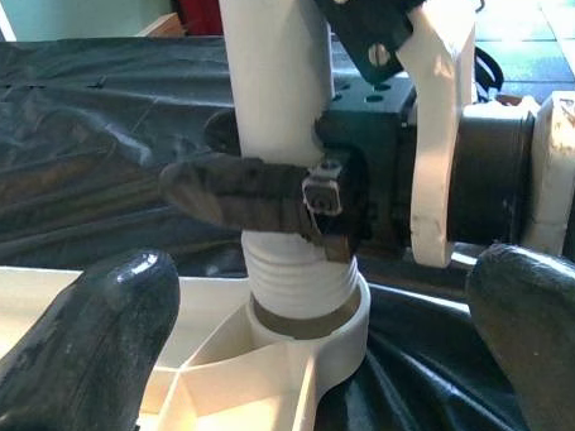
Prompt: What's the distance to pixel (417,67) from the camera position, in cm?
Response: ~13.4 cm

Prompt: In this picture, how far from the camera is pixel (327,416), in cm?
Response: ~21.0 cm

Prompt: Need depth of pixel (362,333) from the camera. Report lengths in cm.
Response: ~21.4 cm

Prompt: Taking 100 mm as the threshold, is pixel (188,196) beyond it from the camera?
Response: yes

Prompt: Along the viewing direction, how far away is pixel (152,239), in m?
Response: ~0.337 m

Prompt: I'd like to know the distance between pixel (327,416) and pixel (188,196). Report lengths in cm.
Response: ~10.8 cm

